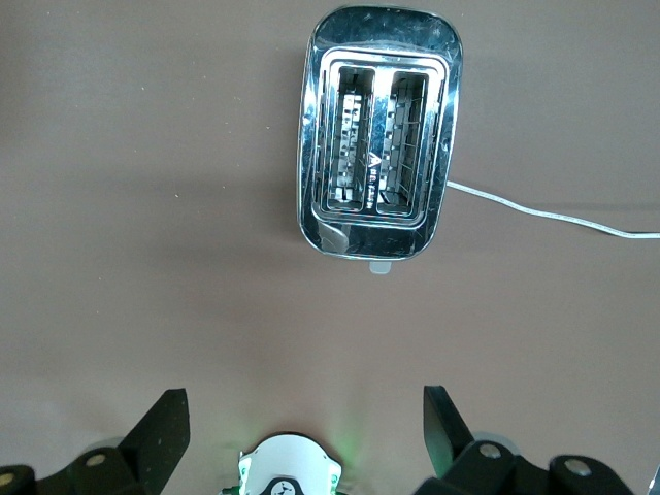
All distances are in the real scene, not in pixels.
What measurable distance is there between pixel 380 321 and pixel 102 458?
56.9cm

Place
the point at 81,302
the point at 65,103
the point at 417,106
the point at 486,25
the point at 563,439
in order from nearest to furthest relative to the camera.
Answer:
the point at 417,106 < the point at 486,25 < the point at 65,103 < the point at 81,302 < the point at 563,439

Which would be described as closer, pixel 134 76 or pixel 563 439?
pixel 134 76

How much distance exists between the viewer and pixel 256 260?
626mm

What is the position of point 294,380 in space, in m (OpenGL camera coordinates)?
(-0.066, -0.226, -0.689)

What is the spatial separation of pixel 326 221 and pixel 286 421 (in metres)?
0.458

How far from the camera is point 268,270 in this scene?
0.630 meters

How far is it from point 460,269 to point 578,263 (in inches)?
7.15

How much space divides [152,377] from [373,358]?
0.389 meters

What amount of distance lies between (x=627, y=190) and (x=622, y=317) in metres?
0.208

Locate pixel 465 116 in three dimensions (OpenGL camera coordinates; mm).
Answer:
(186, 186, -555)

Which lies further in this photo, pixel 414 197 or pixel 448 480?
pixel 414 197

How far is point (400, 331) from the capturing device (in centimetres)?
65.6

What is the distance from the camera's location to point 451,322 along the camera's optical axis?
0.649 metres

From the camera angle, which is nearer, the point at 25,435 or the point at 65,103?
the point at 65,103

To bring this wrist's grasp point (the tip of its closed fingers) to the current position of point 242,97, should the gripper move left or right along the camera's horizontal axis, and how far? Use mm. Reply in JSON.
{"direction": "left", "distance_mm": 114}

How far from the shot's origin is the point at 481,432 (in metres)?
0.712

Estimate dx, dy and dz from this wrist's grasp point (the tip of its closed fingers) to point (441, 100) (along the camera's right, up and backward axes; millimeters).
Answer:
(117, 204, -222)

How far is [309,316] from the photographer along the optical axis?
2.140 feet

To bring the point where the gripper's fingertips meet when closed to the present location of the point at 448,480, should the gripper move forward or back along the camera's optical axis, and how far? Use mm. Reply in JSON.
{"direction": "back", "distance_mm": 74}

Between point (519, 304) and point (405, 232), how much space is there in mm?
330

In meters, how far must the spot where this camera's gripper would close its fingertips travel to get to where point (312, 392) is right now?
0.565

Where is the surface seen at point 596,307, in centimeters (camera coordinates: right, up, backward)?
(42.4, -9.4, -63.5)

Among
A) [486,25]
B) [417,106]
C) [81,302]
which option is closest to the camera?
[417,106]

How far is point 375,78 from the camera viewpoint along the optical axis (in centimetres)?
38.4

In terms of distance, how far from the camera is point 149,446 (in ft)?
0.386

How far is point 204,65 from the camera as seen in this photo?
545 mm
